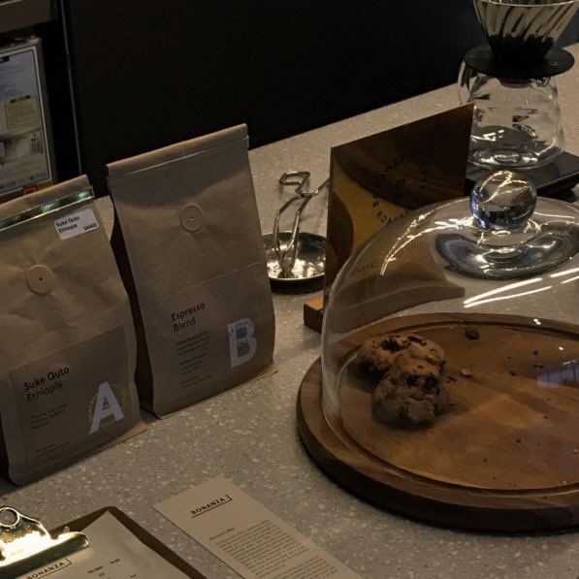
- Would you mind estimating how wide the glass dome knob is in metres?
= 0.05
- what's the real distance the glass dome knob seen at [503, 202] to the metal dish seen at [303, 261]
(Unit: metres)
= 0.31
- Tell me the distance from the viewpoint to the glass dome knob. (Unit: metres)
= 1.41
